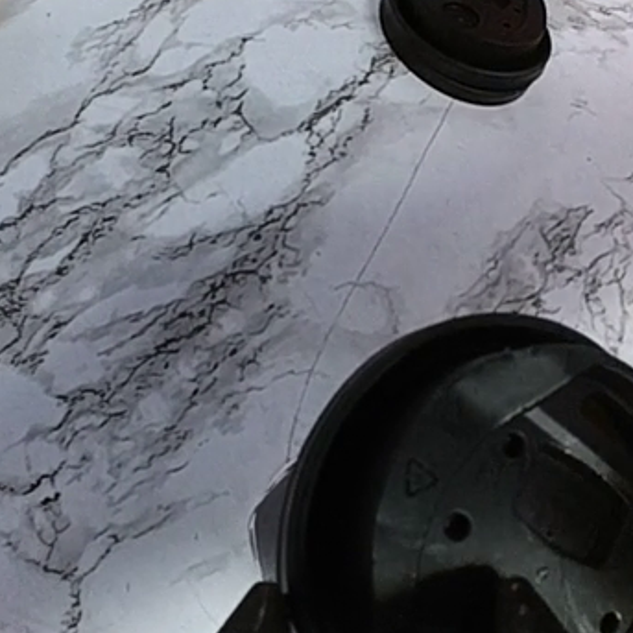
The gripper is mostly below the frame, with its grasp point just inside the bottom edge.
whats the distance to the lid seen at x=465, y=26 from the gripper fingers
(a) 53 centimeters
(b) 36 centimeters
(c) 25 centimeters
(c)
